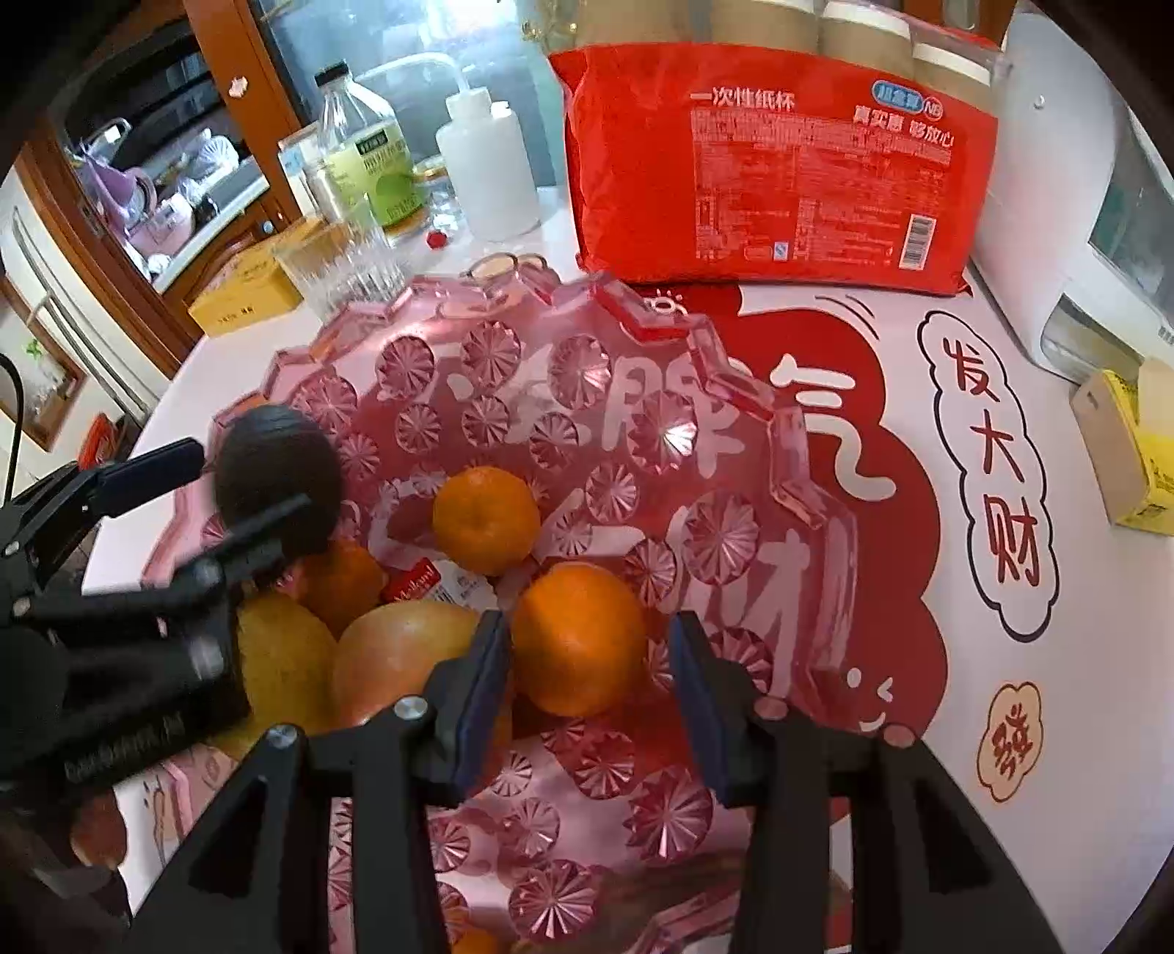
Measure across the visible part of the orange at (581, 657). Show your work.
Physical size ~ 4.4 cm
Edge pixels: (571, 561), (588, 717)
Apparent size = sqrt((588 - 571)**2 + (717 - 561)**2) = 157 px
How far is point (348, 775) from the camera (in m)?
0.060
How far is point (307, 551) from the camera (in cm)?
11.1
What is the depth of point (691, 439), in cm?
14.4
